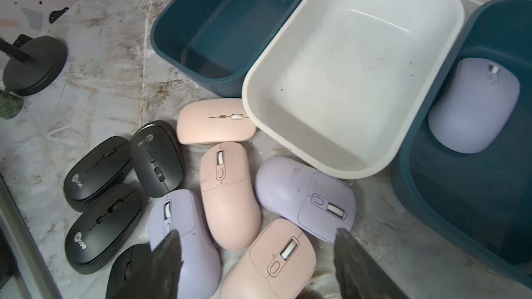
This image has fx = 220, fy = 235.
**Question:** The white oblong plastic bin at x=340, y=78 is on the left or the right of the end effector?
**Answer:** right

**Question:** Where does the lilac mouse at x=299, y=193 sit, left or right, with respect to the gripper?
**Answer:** right

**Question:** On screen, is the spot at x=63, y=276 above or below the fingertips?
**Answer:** below

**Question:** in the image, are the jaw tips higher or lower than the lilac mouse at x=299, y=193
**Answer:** lower

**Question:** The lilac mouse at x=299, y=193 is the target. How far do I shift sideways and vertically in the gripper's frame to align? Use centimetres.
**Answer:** right by 3.9 centimetres, down by 7.5 centimetres

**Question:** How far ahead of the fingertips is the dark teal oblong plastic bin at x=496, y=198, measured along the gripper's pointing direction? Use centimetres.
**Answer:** 9.9 centimetres

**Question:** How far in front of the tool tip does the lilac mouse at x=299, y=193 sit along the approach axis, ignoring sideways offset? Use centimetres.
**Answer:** 10.3 centimetres

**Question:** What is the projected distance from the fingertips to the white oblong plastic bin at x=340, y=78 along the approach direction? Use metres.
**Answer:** 0.220 metres

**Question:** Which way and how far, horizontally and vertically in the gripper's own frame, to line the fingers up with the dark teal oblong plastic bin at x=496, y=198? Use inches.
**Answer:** right by 9.2 inches, down by 3.0 inches

